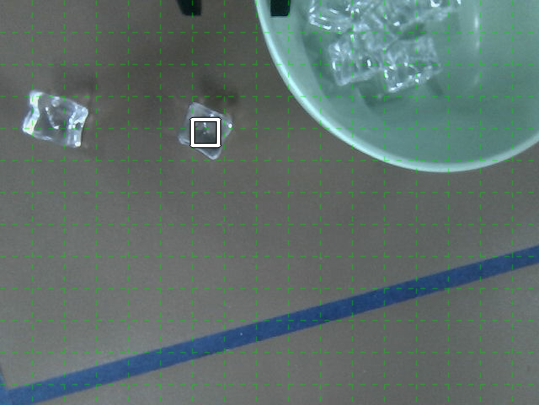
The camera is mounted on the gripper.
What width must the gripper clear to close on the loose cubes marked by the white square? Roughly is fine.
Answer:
about 2 cm
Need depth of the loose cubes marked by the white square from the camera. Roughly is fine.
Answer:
about 18 cm
